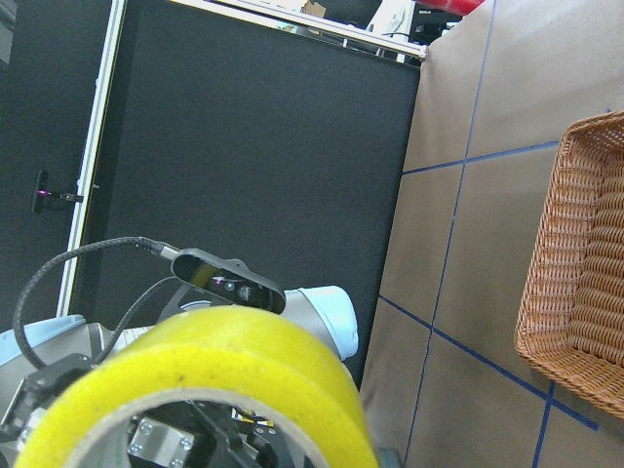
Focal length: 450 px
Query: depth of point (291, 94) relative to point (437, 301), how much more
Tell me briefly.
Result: by 0.32 m
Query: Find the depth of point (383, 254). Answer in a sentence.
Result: The camera is 1.47 m from point (383, 254).
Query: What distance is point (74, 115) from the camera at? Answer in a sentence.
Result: It's 1.25 m away.
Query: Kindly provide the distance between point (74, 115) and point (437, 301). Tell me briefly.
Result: Around 1.09 m, point to point.
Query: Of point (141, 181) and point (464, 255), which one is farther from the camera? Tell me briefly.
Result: Looks like point (141, 181).
